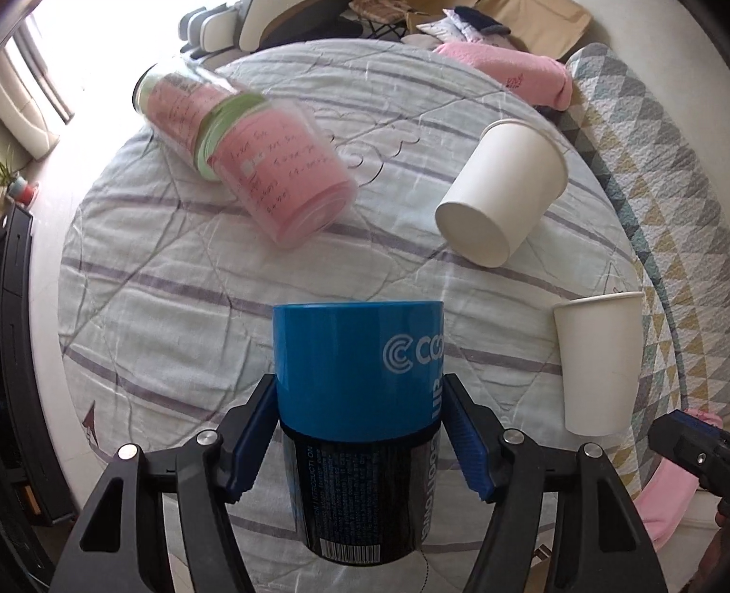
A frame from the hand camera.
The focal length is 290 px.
Let me know the depth of the round table located at <141, 295>.

151 mm

Let me know the depth of the point at <267, 381>.

109 mm

Let me know the depth of the point at <267, 143>.

129 mm

Let me know the depth of the point at <471, 240>.

167 mm

